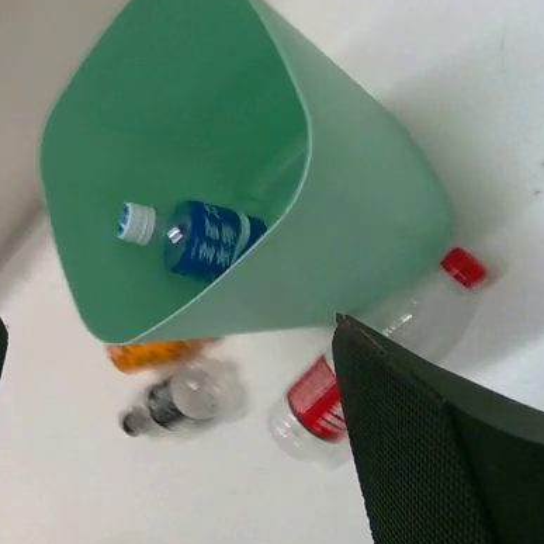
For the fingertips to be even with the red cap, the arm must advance 18.3 centimetres.
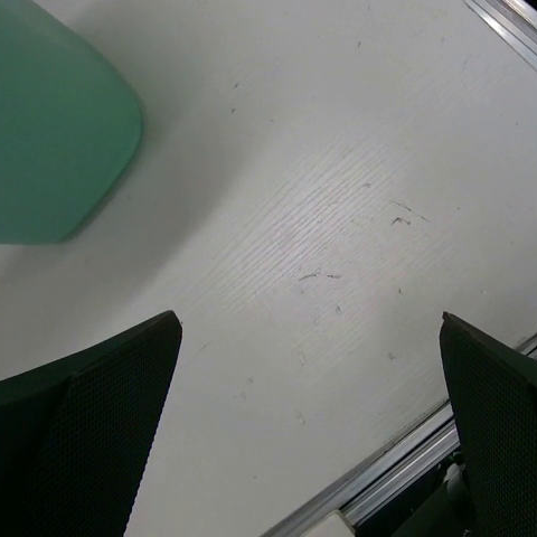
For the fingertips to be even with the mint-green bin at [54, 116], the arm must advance 20.2 centimetres.
